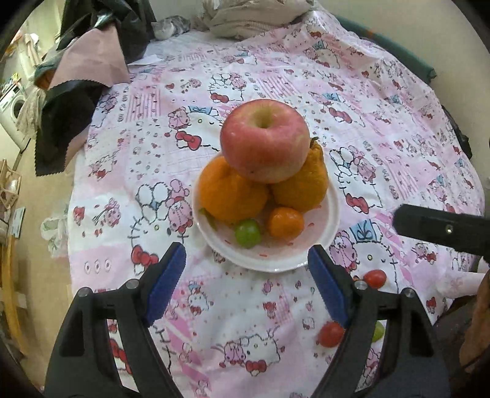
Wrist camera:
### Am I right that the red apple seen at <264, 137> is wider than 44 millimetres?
Yes.

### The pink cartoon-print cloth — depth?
171 millimetres.

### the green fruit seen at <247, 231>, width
29 millimetres.

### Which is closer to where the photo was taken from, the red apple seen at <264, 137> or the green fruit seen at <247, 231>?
The red apple.

